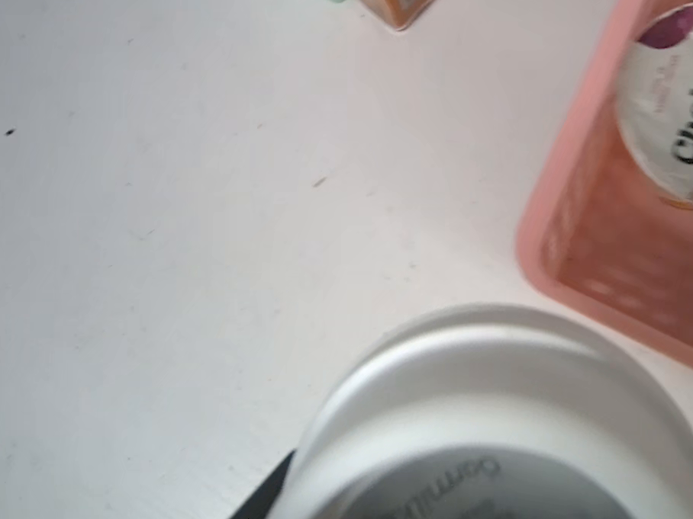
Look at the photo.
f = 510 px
<question>How far off is the point at x=537, y=212 from the point at x=669, y=237 in inches?</question>
<answer>About 4.2 inches apart.</answer>
<question>How far off is the point at x=298, y=380 from the point at x=678, y=59 in inches?</question>
<answer>About 9.2 inches apart.</answer>
<question>How far off is the point at x=449, y=274 from the point at x=62, y=457 in inches?</question>
<answer>About 8.1 inches apart.</answer>
<question>Give the depth of the point at x=62, y=457 relative to the camera. Report lengths in inches.</question>
<answer>12.5 inches or so.</answer>
<question>What's the depth to the point at x=298, y=380 in inches?</question>
<answer>Its depth is about 11.2 inches.</answer>
<question>Range to the point at x=537, y=212 in inches?</question>
<answer>That's 6.9 inches.</answer>
<question>For this image, determine the depth of the point at x=481, y=171. Report lengths in inches.</question>
<answer>It's roughly 10.7 inches from the lens.</answer>
<question>What is the depth value of the point at x=449, y=274 in inches?</question>
<answer>It's about 10.6 inches away.</answer>
